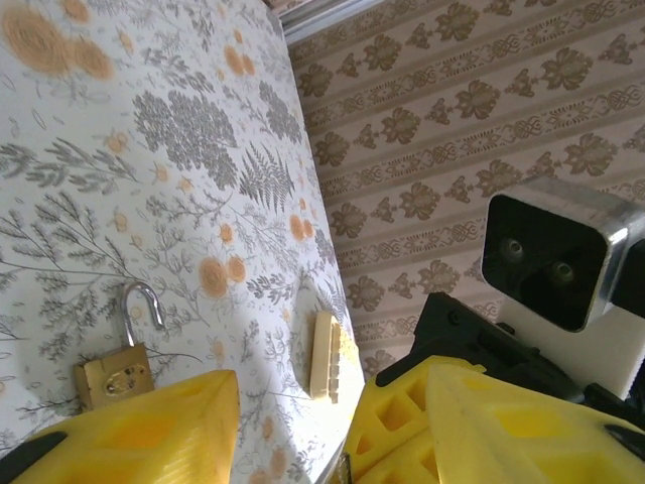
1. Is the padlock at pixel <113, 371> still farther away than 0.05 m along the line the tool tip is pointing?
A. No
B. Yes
B. Yes
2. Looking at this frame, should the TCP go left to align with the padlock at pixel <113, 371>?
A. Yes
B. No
A. Yes
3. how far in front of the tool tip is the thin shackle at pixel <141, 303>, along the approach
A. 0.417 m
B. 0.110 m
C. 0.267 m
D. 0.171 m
D. 0.171 m
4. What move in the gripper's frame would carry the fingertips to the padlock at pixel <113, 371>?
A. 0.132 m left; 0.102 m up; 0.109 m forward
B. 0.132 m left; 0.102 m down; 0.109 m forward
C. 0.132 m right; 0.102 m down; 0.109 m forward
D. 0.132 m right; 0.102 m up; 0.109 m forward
B. 0.132 m left; 0.102 m down; 0.109 m forward
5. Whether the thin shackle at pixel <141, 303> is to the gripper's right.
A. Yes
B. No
B. No
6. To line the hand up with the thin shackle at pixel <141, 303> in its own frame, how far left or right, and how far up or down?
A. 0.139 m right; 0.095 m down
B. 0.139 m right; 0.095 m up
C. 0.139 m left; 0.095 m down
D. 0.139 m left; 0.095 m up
C. 0.139 m left; 0.095 m down
